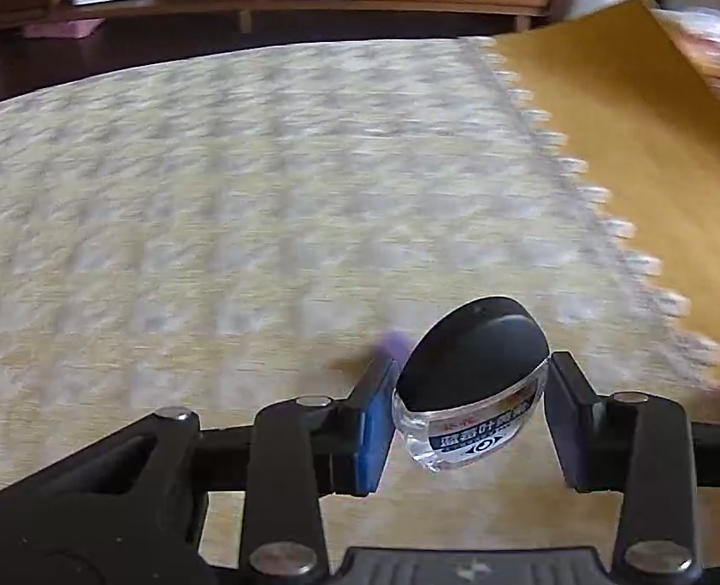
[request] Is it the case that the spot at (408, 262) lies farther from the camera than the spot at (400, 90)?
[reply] No
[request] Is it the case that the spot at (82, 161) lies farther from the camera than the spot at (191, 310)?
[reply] Yes
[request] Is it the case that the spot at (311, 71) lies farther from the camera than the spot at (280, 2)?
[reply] No
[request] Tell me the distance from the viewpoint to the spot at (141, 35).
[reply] 1674mm
